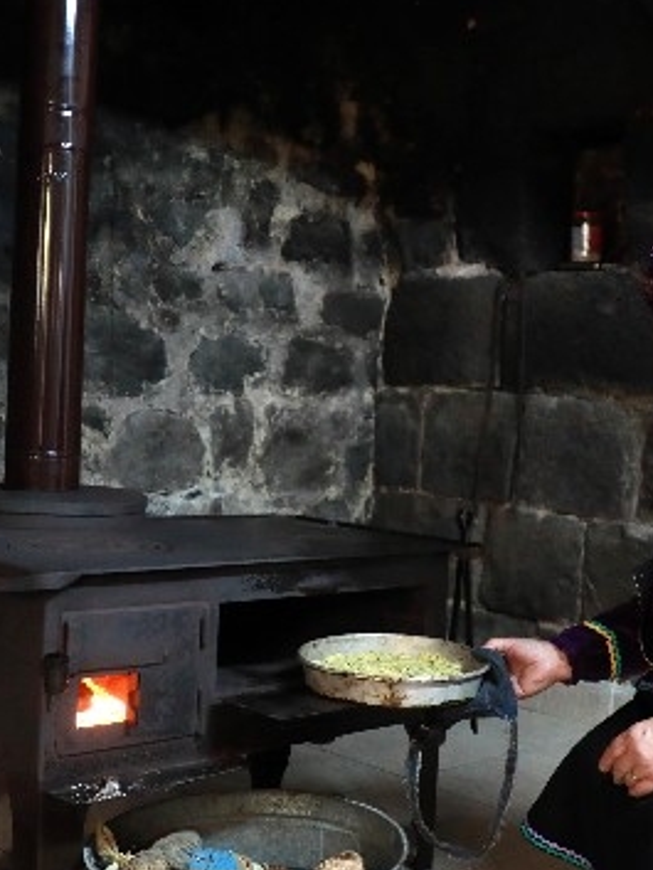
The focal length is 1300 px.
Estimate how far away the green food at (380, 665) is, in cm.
221.3
